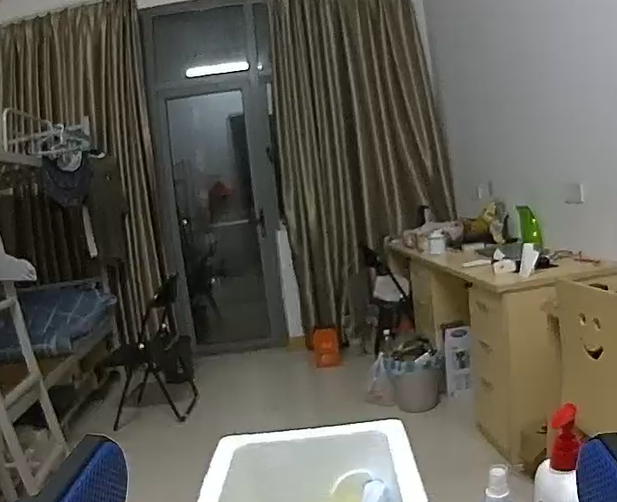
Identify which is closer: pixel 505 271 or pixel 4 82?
pixel 505 271

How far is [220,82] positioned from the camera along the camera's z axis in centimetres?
391.3

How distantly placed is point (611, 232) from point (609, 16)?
34.20 inches

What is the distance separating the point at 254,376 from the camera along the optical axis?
3439 mm

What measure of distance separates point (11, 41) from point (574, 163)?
393.2cm

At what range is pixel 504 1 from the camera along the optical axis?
255.7cm

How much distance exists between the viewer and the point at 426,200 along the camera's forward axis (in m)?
3.878

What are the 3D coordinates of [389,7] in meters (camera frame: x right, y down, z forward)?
(0.578, -1.828, 3.777)

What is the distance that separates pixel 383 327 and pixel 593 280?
1.611 m

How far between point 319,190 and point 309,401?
1545 mm

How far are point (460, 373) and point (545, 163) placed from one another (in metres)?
1.131

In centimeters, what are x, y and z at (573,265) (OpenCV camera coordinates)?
(105.9, 5.1, 201.5)

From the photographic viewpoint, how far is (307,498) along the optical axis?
0.486 meters

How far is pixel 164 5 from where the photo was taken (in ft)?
12.233

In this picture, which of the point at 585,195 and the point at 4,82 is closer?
the point at 585,195

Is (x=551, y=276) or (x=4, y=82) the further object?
(x=4, y=82)

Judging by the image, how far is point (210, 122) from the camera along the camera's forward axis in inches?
154.86

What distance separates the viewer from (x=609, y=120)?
1.859 metres

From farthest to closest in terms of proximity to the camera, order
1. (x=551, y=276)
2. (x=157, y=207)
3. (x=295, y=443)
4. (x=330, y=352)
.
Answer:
(x=157, y=207) → (x=330, y=352) → (x=551, y=276) → (x=295, y=443)

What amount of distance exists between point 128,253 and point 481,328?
2.576 m

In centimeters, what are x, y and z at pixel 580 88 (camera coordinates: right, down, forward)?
(113.1, -70.3, 203.3)

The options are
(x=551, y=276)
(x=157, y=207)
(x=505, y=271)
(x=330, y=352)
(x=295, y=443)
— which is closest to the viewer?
(x=295, y=443)

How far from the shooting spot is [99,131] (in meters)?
3.667
